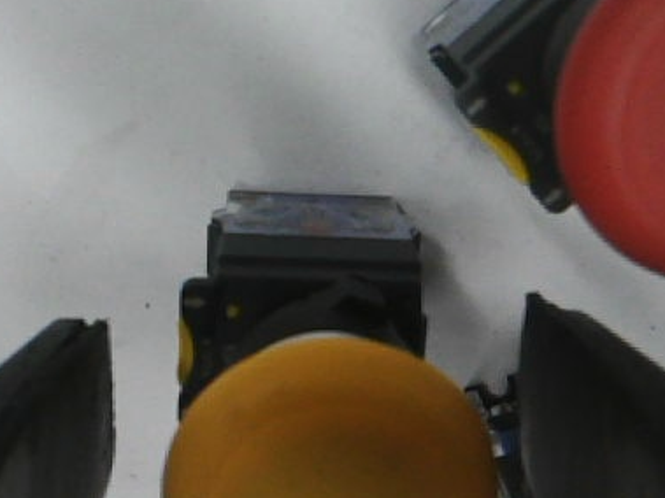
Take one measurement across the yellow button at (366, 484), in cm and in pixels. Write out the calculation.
Actual size ~ 3.8 cm
Edges: (164, 484), (495, 484)
Size in the image = 495 - 164 = 331 px
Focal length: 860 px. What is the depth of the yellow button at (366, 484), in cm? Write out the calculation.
Distance from the camera = focal length * actual size / size in the image = 860 * 3.8 / 331 = 9.9 cm
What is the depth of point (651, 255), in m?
0.090
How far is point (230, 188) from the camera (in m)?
0.165
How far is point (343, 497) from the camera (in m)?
0.097
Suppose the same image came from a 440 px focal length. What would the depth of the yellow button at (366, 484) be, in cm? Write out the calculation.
Distance from the camera = focal length * actual size / size in the image = 440 * 3.8 / 331 = 5.1 cm
